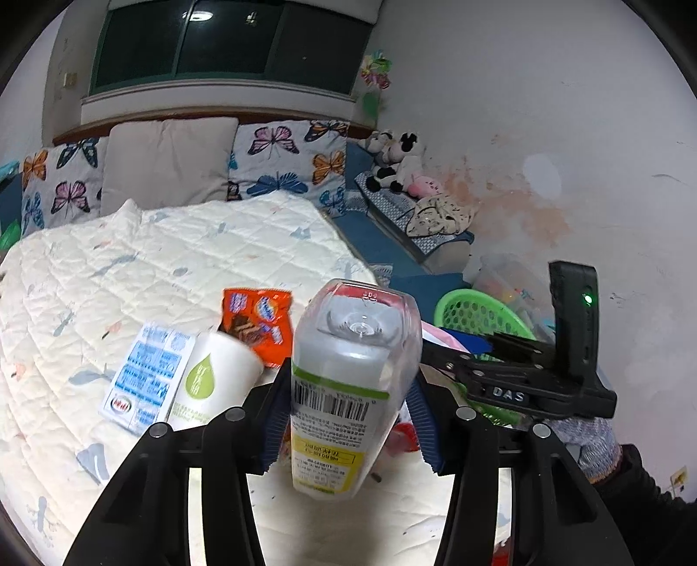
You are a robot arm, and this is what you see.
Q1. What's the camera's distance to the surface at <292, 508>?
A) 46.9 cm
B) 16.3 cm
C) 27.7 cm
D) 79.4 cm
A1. B)

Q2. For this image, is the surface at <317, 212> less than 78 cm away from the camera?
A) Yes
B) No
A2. A)

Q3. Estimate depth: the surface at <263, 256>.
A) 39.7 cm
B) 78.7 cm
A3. A)

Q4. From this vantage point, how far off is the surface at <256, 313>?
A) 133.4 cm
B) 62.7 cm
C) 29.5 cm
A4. C)

